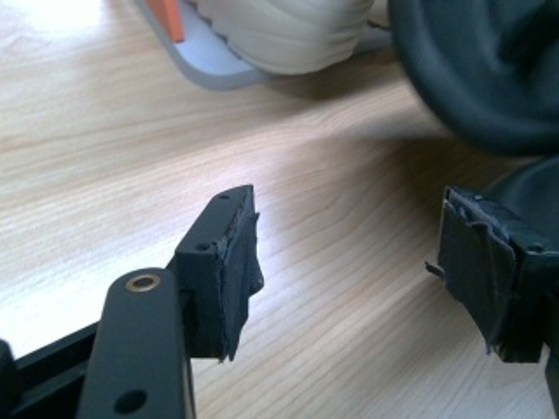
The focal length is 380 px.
Operator: From where the camera stands, is the spot at pixel column 310, row 192 or the spot at pixel column 98, row 264 closer? Answer in JSON.
Robot: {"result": "spot at pixel column 98, row 264"}
Operator: Give an estimate of the distance between the spot at pixel column 310, row 192 and the spot at pixel column 147, row 309. Measure in centimeters. Answer in JSON.
Robot: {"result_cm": 15.8}
Operator: What's the depth to the spot at pixel column 278, row 400? Measure in centimeters. Answer in JSON.
Robot: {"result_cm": 16.2}
